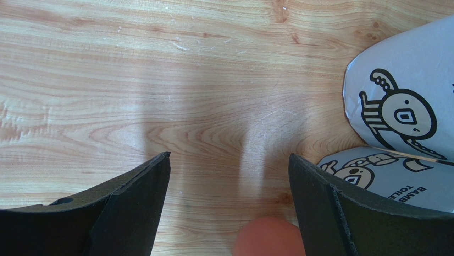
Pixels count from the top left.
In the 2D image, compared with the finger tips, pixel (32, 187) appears lower.
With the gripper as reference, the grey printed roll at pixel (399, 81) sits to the right.
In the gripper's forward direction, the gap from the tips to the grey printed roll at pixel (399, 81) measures 3.9 centimetres.
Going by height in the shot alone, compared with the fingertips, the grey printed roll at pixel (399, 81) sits higher.
